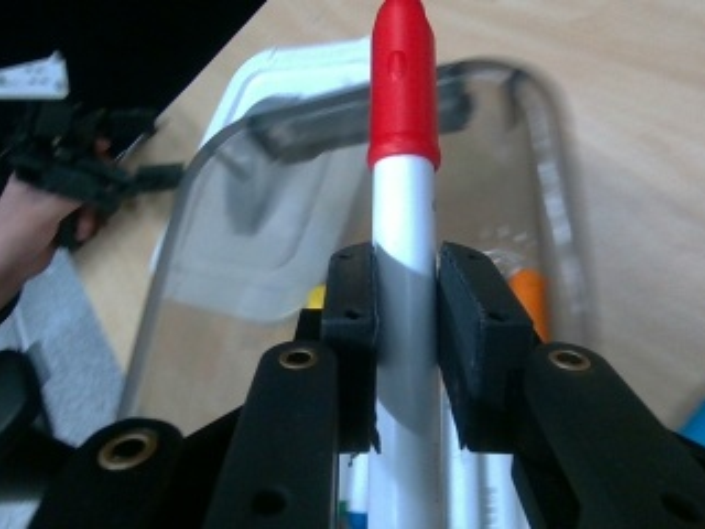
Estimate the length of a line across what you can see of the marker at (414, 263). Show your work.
Physical size ≈ 1.2 cm
Endpoints: (377, 263), (435, 263)
Size in pixels = 435 - 377 = 58 px
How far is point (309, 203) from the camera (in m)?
0.349
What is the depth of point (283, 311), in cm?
31.8
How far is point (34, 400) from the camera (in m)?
0.411
